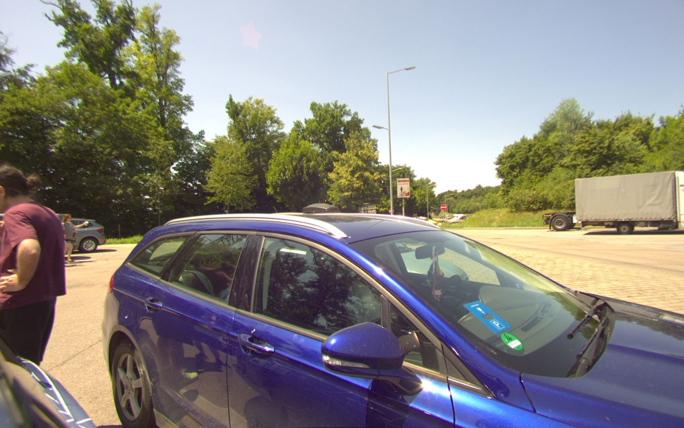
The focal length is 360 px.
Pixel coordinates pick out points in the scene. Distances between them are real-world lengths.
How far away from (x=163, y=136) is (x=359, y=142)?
60.8 ft

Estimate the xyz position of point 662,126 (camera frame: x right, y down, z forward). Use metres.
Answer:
(35.75, -9.21, 39.04)

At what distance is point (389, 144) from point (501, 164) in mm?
29656

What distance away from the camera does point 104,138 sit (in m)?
24.9

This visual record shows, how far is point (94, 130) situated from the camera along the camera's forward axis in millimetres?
29055

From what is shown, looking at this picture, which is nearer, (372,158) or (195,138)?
(372,158)

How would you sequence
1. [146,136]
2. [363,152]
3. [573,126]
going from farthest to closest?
[573,126] → [146,136] → [363,152]

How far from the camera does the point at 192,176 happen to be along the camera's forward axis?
37.5 m

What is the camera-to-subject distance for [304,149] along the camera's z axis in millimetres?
36608

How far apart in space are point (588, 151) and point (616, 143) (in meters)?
3.11

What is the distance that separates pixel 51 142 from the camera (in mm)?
26466

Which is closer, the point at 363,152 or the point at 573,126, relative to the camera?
the point at 363,152

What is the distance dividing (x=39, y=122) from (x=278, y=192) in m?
18.7

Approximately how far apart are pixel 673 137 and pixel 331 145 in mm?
50528

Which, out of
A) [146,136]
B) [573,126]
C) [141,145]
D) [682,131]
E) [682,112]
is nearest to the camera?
[141,145]

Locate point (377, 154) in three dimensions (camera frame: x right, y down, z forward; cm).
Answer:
(275, -383, 2416)

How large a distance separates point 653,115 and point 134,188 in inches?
2104

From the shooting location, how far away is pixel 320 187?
37.3 metres

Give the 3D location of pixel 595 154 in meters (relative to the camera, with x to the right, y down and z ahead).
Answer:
(26.98, -5.87, 37.00)

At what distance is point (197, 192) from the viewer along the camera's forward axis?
1501 inches

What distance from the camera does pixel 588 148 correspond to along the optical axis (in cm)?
3565

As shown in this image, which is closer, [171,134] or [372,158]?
[372,158]

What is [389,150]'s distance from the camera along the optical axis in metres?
27.2
